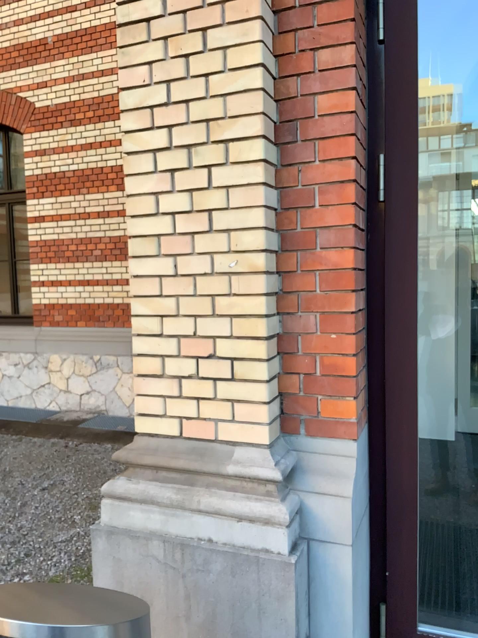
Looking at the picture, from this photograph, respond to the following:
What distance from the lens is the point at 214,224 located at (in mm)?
1727

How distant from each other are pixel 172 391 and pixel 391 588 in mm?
1094

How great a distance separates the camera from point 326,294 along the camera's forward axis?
1750 mm

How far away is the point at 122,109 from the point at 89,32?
297 mm

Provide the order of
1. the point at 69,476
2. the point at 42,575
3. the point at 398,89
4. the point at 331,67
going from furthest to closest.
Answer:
the point at 69,476, the point at 42,575, the point at 398,89, the point at 331,67

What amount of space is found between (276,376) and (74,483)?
2967 mm

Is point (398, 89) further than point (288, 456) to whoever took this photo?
Yes

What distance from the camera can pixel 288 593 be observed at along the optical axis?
1604 millimetres

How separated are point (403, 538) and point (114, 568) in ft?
3.38

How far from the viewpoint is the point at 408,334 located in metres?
1.91

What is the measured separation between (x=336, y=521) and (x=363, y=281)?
777mm

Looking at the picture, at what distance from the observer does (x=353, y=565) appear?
1.93m

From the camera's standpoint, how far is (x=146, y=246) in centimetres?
182

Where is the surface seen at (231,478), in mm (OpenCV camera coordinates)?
(-21, 538, 1724)

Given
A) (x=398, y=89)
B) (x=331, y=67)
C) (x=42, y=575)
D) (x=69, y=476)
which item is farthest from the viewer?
(x=69, y=476)

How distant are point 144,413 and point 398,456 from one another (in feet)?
3.02

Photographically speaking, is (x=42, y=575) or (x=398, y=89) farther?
(x=42, y=575)

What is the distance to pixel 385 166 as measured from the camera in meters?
1.84

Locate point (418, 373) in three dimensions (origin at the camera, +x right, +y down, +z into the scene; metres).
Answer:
(1.32, 0.45, 3.89)

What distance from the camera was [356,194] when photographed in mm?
1737

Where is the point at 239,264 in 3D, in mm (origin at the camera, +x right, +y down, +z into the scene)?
(3, -153, 1705)

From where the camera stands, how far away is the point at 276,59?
68.5 inches
